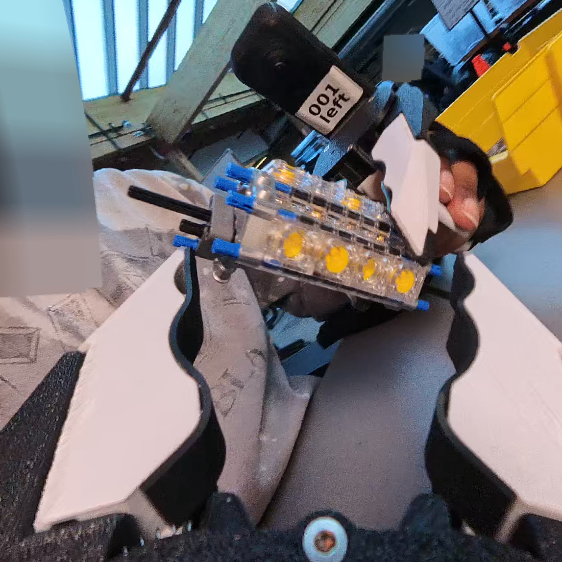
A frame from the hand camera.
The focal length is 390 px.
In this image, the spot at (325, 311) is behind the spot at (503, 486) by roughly 15.8in.
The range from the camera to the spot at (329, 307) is 17.8in.
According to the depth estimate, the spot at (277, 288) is 17.6in from the camera.
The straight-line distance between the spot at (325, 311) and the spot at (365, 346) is 3.3in.
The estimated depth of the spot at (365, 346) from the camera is 15.2in.
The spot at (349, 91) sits 10.1in from the camera.
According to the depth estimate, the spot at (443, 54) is 101.0in from the camera.
